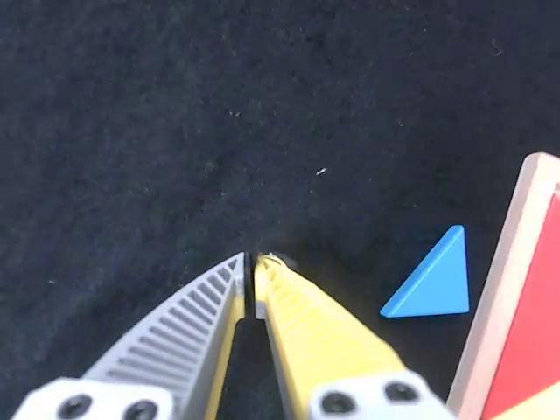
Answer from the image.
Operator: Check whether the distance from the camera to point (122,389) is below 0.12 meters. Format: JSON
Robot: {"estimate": true}
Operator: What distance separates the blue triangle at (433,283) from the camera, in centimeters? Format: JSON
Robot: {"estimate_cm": 15.5}
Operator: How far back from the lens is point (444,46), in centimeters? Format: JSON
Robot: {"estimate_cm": 16.4}
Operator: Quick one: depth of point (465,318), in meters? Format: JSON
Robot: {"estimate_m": 0.161}
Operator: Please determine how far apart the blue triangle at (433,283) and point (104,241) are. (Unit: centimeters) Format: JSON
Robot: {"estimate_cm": 12.6}
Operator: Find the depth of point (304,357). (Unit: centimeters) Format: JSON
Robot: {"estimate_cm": 8.8}
